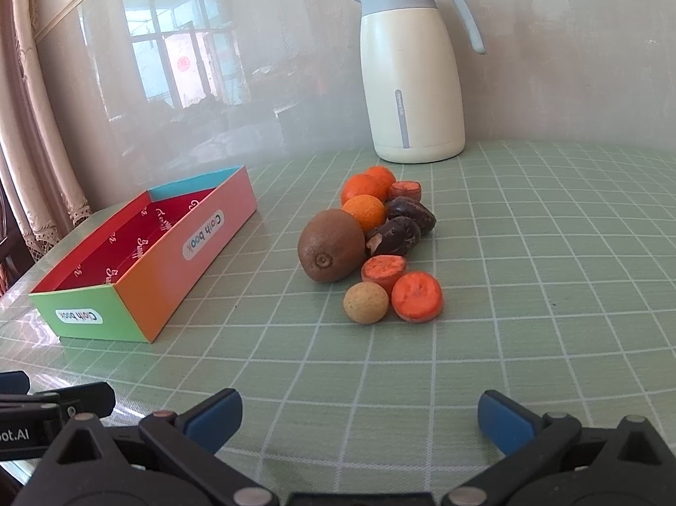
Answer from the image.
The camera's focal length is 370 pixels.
Tell me the width of the brown kiwi in the real world. (in millimeters) Number only.
46

Before the grasp: does the tan round fruit at 365,302 fit within a 40 mm grip aperture?
Yes.

The small orange fruit at 357,185 and the brown kiwi: which one is nearer to the camera?
brown kiwi

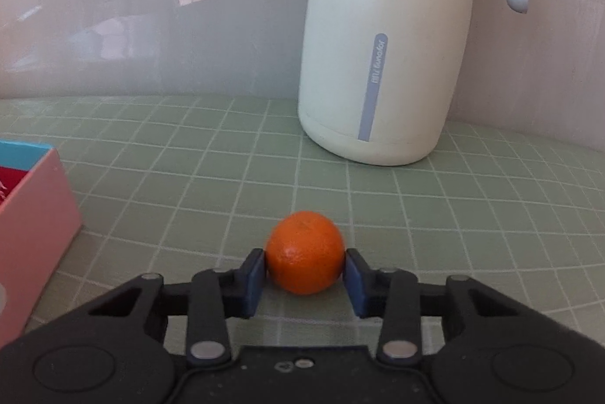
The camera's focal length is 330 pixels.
Tell me the width of the small orange at 306,246 in the real world. (in millimeters) Number only.
31

